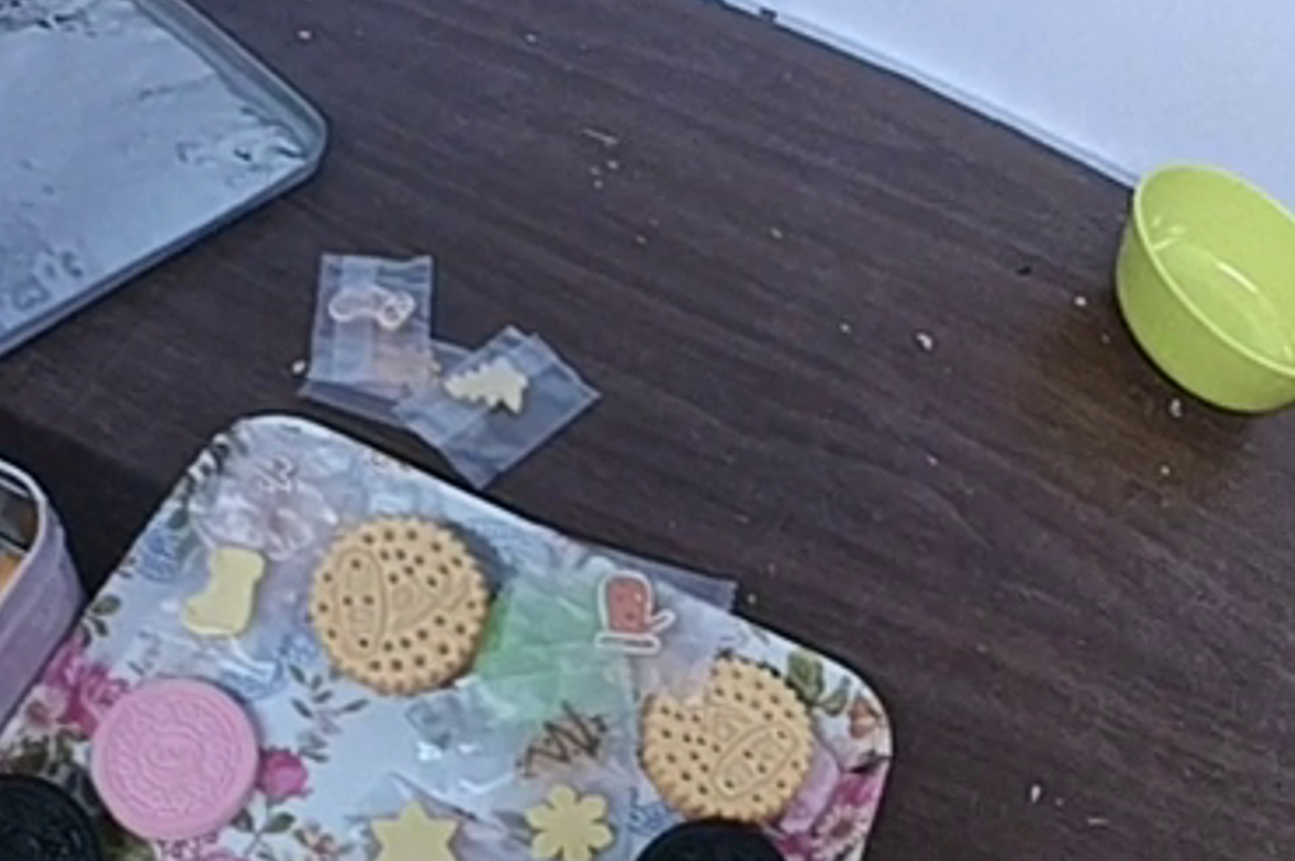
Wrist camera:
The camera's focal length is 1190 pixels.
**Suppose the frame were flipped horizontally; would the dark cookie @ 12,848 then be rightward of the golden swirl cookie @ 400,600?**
yes

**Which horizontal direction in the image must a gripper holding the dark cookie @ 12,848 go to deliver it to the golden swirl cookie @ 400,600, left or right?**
right

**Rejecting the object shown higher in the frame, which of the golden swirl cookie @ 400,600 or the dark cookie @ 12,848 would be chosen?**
the dark cookie

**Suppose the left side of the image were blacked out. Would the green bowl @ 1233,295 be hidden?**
no

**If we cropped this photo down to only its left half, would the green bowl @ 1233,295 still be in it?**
no

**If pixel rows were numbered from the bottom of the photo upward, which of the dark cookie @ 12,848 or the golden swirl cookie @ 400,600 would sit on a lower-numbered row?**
the dark cookie

